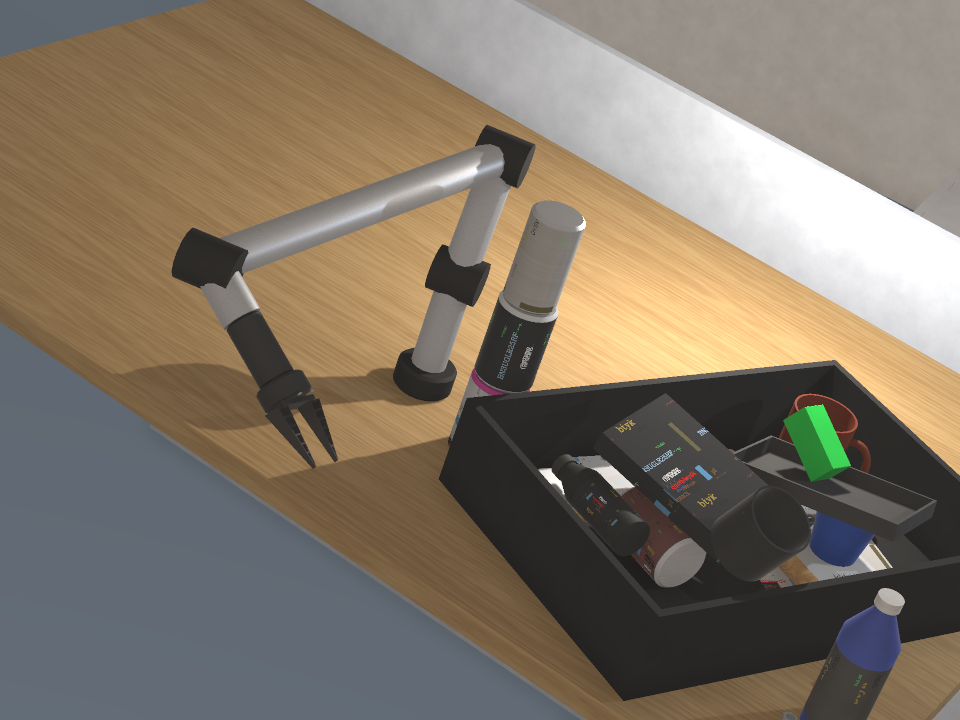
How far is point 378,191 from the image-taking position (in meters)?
2.639

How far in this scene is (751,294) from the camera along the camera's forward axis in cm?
341.5

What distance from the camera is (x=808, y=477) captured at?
9.366 feet

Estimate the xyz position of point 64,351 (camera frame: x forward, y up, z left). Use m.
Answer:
(2.781, 0.010, 0.500)

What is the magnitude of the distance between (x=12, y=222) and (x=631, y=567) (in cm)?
92.2

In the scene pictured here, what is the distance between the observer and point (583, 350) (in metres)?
3.129

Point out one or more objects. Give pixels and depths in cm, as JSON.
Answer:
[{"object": "bottle", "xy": [601, 506], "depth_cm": 266.9}, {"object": "block", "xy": [817, 443], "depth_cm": 283.0}]

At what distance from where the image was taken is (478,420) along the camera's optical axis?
8.826ft

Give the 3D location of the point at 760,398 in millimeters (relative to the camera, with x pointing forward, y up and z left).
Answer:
(2999, -50, -364)

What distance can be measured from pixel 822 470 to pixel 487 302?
1.871 feet

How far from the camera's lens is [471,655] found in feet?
13.260

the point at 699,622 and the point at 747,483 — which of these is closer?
the point at 699,622

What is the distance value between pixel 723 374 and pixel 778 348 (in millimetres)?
384

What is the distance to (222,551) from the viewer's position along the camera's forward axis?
4083 millimetres

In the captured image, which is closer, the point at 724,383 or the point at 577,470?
the point at 577,470

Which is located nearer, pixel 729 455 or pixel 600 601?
pixel 600 601

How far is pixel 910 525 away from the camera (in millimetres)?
2752

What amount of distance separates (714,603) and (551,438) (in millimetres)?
396
